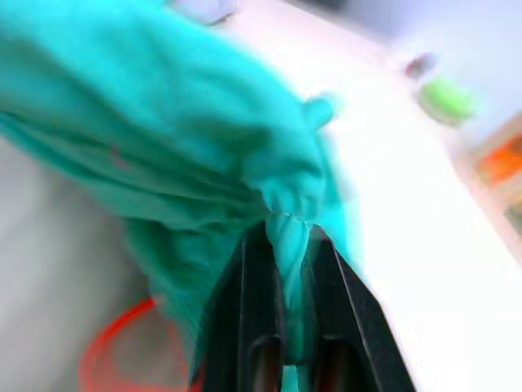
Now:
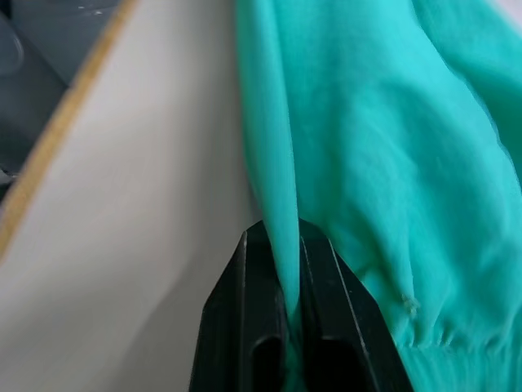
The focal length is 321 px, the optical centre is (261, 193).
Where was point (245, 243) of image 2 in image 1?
on the gripper
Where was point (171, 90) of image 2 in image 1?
out of view
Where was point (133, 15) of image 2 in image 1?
out of view
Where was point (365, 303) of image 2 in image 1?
on the gripper
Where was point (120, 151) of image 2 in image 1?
out of view
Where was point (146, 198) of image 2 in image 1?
out of view
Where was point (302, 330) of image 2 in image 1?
on the gripper
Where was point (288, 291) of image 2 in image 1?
moved
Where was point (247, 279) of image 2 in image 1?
on the gripper
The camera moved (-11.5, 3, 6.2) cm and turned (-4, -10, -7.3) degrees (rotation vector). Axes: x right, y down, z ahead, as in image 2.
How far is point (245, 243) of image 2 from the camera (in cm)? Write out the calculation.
In image 1: it moves with the camera, so can't triangulate
Estimated depth: about 7.2 cm
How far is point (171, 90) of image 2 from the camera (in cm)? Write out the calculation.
In image 1: out of view, so can't triangulate
Estimated depth: about 13.0 cm
